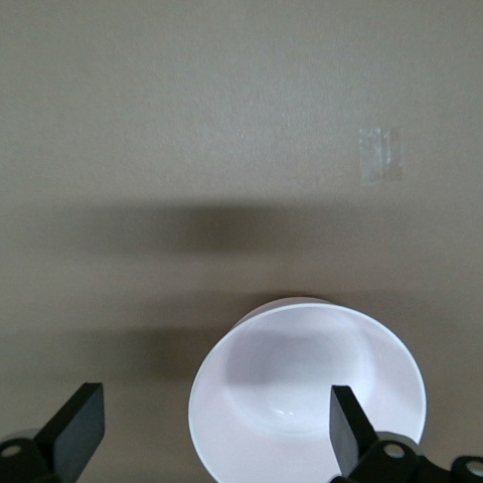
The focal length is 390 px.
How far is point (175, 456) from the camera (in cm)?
24.6
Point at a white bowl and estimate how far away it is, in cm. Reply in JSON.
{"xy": [258, 408], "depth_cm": 23.2}
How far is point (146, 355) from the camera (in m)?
0.233
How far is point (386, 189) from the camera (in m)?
0.215
